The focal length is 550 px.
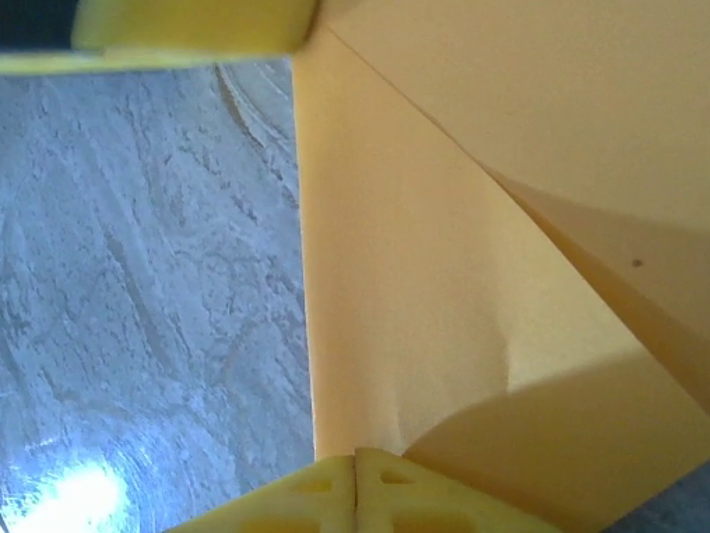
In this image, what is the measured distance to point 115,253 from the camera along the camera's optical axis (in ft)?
0.47

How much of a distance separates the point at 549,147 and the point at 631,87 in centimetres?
1.2

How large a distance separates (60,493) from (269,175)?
5.33 inches

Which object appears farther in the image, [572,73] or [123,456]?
[123,456]

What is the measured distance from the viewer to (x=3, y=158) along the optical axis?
18.7 centimetres

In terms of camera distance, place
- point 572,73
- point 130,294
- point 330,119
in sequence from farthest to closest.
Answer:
point 130,294 → point 330,119 → point 572,73

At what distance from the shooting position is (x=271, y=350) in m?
0.11

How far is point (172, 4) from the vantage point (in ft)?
0.25

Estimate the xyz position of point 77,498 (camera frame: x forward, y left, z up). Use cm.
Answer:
(16.4, 8.5, -7.1)

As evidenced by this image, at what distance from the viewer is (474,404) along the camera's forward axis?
81 mm

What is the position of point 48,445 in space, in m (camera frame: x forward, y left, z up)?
(0.175, 0.100, -0.058)

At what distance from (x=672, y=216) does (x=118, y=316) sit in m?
0.13

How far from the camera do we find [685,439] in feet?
0.21

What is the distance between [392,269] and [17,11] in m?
0.06

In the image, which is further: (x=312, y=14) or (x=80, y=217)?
(x=80, y=217)

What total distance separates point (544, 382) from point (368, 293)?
0.105 ft

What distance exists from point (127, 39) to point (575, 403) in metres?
0.08

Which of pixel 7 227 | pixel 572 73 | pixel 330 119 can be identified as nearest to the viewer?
pixel 572 73

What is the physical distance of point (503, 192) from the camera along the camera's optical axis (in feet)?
0.25

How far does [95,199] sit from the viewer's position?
149 mm

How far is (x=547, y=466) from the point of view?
7.5cm

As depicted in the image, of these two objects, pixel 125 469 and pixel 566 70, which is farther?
pixel 125 469

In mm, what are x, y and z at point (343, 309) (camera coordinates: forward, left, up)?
(97, 2, -8)
